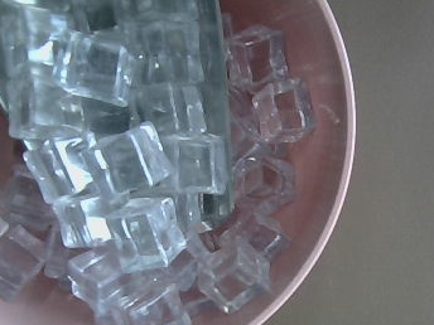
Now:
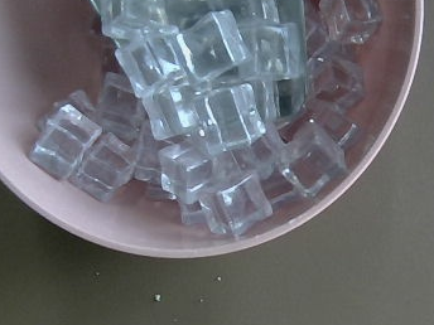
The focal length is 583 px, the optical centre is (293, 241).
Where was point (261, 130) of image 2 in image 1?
[181, 244]
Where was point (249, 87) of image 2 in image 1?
[169, 202]
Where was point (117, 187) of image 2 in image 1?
[25, 284]
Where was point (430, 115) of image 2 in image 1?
[364, 206]
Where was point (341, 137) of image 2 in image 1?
[267, 246]
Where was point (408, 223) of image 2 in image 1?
[336, 315]
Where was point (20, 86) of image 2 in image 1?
out of view
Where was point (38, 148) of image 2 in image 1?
out of view
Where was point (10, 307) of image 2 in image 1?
out of view
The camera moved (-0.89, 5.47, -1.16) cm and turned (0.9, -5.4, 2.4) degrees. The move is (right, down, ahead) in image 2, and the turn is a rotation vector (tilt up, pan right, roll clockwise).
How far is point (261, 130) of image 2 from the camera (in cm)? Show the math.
In image 1: (181, 244)
Lens distortion: small
Corrected for the turn = (181, 244) rotated by (-0.9, 5.4, -2.4) degrees = (237, 257)
Parallax in y = 257 - 130 = 127 px
Pixels from centre = 257 - 241 = 16 px
Depth = (focal length * move down - pixels from centre * move ahead) / parallax = (583 * 5.47 - 16 * (-1.16)) / 127 = (3189.01 - (-18.56)) / 127 = 3207.57 / 127 = 25.3 cm
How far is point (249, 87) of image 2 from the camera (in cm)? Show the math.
In image 1: (169, 202)
Lens distortion: small
Corrected for the turn = (169, 202) rotated by (-0.9, 5.4, -2.4) degrees = (224, 216)
Parallax in y = 216 - 87 = 129 px
Pixels from centre = 216 - 241 = -25 px
Depth = (focal length * move down - pixels from centre * move ahead) / parallax = (583 * 5.47 - (-25) * (-1.16)) / 129 = (3189.01 - 29) / 129 = 3160.01 / 129 = 24.5 cm
